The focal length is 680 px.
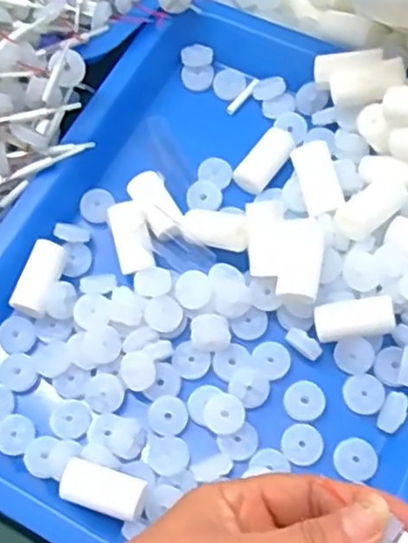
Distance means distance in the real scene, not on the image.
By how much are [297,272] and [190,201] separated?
0.087 metres

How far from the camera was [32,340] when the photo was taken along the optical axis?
1.240 feet

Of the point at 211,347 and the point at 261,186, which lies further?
the point at 261,186

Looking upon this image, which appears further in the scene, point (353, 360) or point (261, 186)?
point (261, 186)

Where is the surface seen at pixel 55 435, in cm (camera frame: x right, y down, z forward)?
(-7.7, 8.5, 35.0)

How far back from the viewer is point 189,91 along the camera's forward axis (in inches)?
17.96

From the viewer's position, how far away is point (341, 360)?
365mm

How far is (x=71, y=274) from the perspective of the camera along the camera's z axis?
394 mm

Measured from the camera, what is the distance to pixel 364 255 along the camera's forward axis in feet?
1.212

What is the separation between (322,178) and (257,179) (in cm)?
4.4

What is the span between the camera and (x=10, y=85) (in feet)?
1.280

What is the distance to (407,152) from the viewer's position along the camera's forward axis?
15.04 inches

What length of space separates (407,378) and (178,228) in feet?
0.492

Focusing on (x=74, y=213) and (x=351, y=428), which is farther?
(x=74, y=213)

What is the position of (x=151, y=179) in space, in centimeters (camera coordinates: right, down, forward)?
(-3.1, -5.5, 40.7)

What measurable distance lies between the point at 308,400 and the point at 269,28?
9.55 inches

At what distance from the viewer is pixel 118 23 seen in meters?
0.433

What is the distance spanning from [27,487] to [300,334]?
0.165 metres

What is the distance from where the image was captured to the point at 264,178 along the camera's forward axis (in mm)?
415

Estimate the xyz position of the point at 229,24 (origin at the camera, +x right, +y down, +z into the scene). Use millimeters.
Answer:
(16, -161, 447)

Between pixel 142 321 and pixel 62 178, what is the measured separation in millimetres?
100
